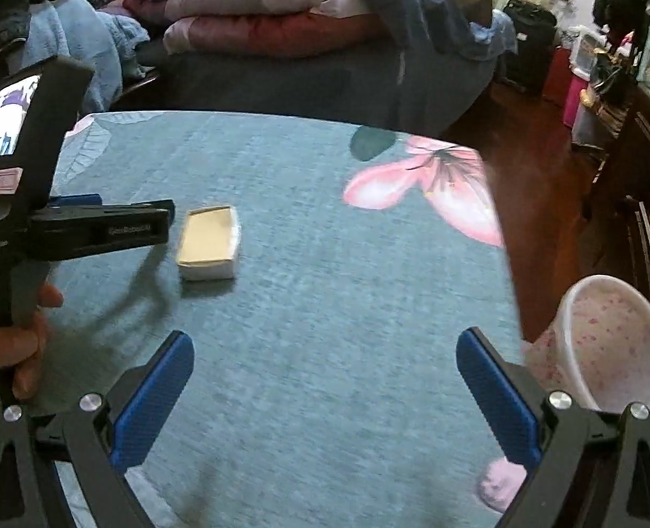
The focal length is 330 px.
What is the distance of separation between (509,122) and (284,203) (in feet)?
6.132

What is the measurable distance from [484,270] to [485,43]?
1.160 metres

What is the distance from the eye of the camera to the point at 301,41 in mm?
453

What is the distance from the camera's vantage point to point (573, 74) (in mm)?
1450

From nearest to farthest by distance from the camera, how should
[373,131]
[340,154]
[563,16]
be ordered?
[340,154], [373,131], [563,16]

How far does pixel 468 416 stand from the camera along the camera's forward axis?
0.491 ft

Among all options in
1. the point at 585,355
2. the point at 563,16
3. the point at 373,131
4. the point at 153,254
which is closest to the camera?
the point at 153,254

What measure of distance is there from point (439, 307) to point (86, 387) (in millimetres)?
223

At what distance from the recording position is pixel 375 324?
187mm

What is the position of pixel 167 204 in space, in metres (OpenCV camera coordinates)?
(-0.119, -0.043, 0.224)

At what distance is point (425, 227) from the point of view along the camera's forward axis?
0.240m

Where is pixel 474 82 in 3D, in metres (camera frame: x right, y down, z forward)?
(0.631, -0.748, 1.116)

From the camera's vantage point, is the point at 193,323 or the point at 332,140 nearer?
the point at 193,323

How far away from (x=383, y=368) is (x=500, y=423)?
96mm

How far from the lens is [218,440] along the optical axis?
14.1 cm

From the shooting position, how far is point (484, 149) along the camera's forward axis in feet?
4.349

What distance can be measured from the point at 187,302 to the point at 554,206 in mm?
1393

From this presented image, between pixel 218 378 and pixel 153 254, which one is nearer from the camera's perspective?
pixel 218 378

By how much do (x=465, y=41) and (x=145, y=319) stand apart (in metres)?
0.954

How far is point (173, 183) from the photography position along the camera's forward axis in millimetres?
267

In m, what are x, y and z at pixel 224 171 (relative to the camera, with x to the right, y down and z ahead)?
(-0.092, -0.083, 0.278)

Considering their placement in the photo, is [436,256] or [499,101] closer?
[436,256]

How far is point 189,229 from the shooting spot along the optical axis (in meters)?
0.205
